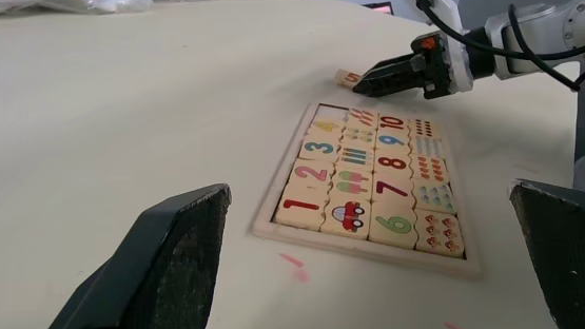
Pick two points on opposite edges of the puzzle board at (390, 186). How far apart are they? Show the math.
True size ≈ 12.9 cm
Edges: (280, 164), (463, 201)
Apparent size = √((463 - 280)² + (201 - 164)²) = 187 px
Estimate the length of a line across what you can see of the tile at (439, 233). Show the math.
True size ≈ 2.8 cm
Edges: (415, 229), (461, 237)
Apparent size = √((461 - 415)² + (237 - 229)²) = 47 px
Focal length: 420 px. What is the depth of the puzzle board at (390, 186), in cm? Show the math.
Depth = focal length · true size / apparent size = 420 · 12.9 / 187 = 29.0 cm
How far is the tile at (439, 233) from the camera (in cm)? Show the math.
Depth = focal length · true size / apparent size = 420 · 2.8 / 47 = 25.0 cm
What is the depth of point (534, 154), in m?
0.375
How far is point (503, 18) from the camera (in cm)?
38.2
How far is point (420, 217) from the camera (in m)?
0.257
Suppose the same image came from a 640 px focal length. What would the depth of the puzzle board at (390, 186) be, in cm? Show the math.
Depth = focal length · true size / apparent size = 640 · 12.9 / 187 = 44.1 cm
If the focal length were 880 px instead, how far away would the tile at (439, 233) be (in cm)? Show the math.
Depth = focal length · true size / apparent size = 880 · 2.8 / 47 = 52.4 cm
